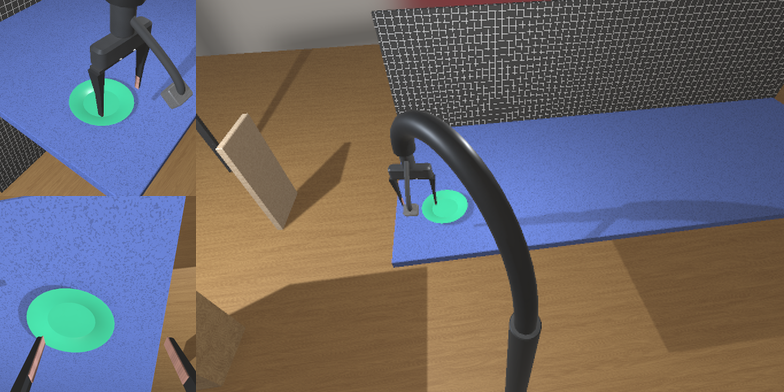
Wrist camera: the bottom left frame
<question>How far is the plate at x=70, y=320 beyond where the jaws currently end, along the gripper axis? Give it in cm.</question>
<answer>13.2 cm</answer>
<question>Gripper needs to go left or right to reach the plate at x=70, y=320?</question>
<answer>left</answer>
